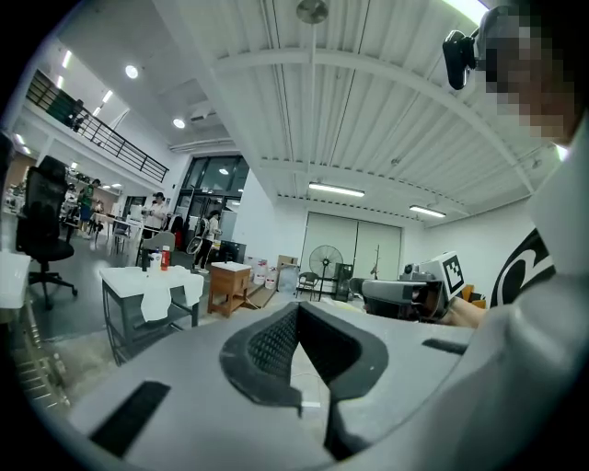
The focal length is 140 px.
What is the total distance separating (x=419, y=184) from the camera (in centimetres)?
229.0

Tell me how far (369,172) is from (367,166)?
8.29 inches

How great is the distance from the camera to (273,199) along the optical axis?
432.5cm

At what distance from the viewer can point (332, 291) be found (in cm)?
408.9

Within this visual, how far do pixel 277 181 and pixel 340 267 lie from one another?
2.888 meters

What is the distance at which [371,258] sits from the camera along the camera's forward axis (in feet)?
14.235

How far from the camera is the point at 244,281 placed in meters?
2.173

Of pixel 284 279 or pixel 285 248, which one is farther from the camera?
pixel 285 248

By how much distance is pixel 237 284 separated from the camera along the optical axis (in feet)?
6.349

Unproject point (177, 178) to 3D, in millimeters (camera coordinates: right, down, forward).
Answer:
(-5568, -2615, 5106)

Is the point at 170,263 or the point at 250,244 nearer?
the point at 170,263

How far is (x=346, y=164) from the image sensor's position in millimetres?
2392

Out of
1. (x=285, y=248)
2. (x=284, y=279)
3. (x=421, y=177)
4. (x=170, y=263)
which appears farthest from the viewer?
(x=285, y=248)

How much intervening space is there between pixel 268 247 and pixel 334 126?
12.210ft

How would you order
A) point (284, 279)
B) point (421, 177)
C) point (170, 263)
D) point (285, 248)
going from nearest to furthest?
point (170, 263) → point (421, 177) → point (284, 279) → point (285, 248)

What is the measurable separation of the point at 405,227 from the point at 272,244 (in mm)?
4739

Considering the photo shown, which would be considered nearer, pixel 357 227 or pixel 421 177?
pixel 421 177

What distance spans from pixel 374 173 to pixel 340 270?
2.544m

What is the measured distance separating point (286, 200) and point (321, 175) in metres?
2.214

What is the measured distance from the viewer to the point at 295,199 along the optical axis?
465.1 centimetres

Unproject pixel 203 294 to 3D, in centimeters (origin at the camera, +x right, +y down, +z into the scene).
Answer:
(-136.0, 90.9, 174.4)

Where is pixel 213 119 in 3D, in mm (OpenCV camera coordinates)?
(-3167, -4390, 3953)

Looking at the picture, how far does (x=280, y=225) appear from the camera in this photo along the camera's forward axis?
4.543 meters
